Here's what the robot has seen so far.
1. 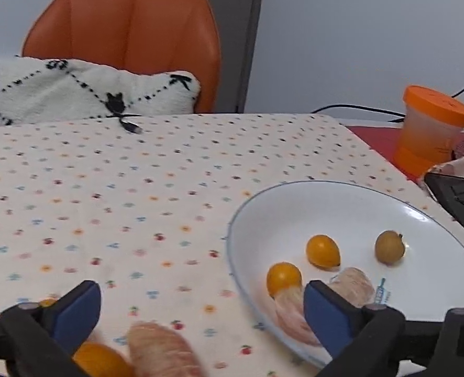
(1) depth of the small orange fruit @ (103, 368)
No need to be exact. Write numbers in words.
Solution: One hundred sixty-three millimetres.
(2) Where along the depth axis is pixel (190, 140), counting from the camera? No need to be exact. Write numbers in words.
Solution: Four hundred sixty-six millimetres.
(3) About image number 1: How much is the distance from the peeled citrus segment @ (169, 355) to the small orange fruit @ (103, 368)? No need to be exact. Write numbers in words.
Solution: Thirty-eight millimetres.
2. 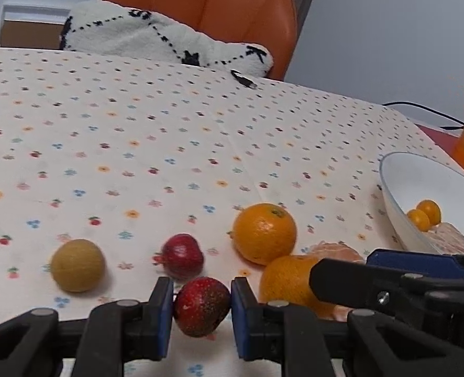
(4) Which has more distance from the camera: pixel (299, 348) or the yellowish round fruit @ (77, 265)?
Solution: The yellowish round fruit @ (77, 265).
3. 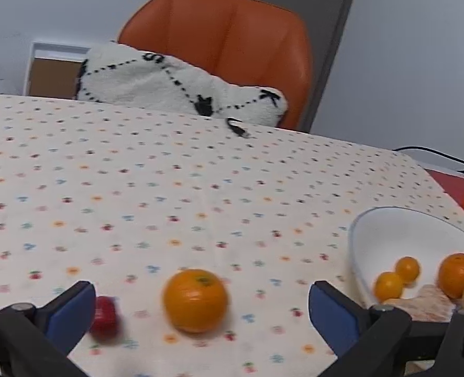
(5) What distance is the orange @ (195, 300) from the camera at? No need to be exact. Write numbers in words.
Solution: Two hundred eleven millimetres.
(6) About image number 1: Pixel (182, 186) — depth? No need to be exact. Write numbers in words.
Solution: Three hundred seventy-five millimetres.
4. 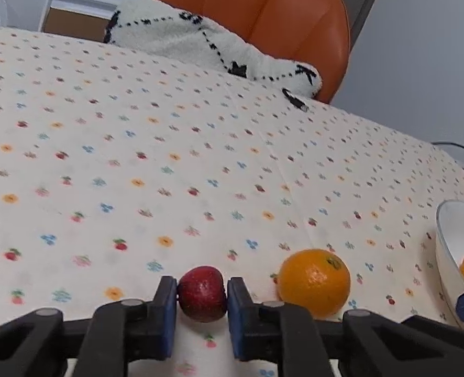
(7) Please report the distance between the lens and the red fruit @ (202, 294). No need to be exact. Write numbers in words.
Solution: One hundred fifty-one millimetres.
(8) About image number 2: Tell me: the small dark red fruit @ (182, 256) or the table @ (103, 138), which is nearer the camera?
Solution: The small dark red fruit.
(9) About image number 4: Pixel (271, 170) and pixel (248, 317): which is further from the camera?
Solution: Pixel (271, 170).
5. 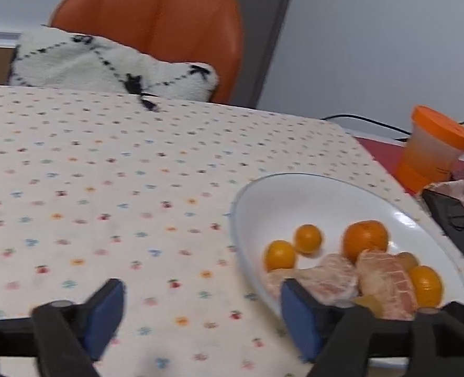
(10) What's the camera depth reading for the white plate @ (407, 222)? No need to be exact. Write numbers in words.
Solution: Three hundred forty-five millimetres.
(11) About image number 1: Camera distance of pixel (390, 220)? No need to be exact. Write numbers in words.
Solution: Three hundred thirty millimetres.
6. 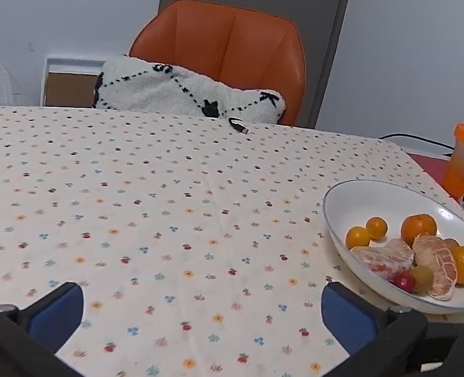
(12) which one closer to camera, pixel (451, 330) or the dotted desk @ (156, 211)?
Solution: Pixel (451, 330).
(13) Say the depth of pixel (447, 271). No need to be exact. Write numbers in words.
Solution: Three hundred twenty-nine millimetres.
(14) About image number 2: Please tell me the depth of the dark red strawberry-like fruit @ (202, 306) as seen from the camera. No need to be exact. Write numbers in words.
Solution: One hundred thirty-one millimetres.
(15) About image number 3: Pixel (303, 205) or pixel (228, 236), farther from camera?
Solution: Pixel (303, 205).
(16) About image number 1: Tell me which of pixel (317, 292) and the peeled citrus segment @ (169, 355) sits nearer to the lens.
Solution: Pixel (317, 292).
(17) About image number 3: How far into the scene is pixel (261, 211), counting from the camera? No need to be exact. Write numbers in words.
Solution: Three hundred sixty-one millimetres.
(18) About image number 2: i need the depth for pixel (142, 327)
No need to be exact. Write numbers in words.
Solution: Ninety-nine millimetres.
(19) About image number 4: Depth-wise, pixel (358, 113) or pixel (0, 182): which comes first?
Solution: Pixel (0, 182).
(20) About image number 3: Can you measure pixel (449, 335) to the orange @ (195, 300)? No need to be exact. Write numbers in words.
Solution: One hundred fifty-two millimetres.
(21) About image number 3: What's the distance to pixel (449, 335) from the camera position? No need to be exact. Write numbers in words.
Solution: Eighty millimetres.
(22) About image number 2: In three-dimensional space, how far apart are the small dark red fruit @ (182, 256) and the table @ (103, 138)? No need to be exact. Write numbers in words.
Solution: One hundred forty-eight millimetres.
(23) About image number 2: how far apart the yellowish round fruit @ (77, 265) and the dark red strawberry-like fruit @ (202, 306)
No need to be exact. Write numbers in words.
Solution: Seventy-five millimetres.
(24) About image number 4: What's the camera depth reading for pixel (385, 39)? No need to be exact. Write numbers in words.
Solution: One thousand five hundred eighteen millimetres.
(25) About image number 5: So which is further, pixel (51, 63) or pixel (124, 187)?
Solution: Pixel (51, 63).
